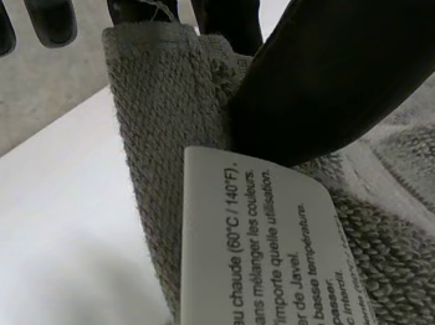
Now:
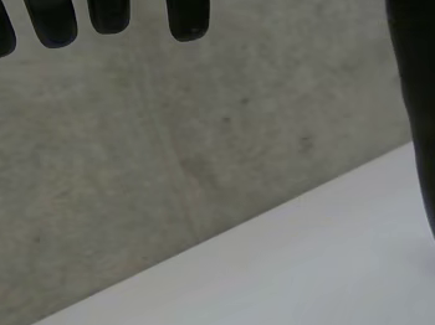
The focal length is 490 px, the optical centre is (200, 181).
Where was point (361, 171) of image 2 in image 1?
out of view
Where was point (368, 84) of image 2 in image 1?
out of view
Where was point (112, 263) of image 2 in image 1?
[30, 107]
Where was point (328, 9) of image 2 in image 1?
out of view
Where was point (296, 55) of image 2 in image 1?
out of view
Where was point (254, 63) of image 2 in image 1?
out of view
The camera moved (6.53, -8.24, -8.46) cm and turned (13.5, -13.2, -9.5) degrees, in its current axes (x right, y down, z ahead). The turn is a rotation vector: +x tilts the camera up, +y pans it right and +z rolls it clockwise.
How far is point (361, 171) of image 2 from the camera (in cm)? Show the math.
Match in image 1: out of view, so can't triangulate
Depth ≈ 76.1 cm
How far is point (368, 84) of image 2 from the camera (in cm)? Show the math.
Match in image 1: out of view, so can't triangulate
Depth ≈ 79.7 cm
